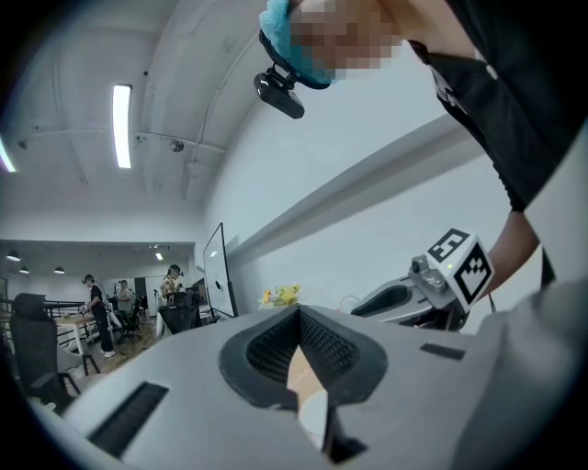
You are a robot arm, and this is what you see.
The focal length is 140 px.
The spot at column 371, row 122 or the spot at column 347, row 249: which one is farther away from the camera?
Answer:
The spot at column 347, row 249
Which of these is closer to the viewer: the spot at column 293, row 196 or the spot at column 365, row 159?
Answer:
The spot at column 365, row 159
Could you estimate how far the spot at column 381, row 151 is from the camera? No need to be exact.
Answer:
Approximately 46 cm
